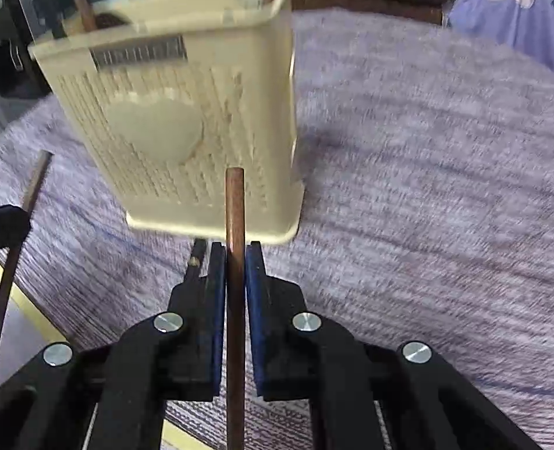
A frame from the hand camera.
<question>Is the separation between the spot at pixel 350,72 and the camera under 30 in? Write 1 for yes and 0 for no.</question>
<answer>1</answer>
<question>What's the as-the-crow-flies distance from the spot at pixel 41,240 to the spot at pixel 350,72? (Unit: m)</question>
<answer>0.363 m</answer>
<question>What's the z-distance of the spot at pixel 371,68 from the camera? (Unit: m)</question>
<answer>0.377 m</answer>
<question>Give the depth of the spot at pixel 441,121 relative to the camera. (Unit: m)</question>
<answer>0.303 m</answer>
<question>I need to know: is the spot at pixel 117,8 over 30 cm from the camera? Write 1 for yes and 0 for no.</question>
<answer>0</answer>
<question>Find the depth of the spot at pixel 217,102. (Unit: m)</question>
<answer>0.157 m</answer>
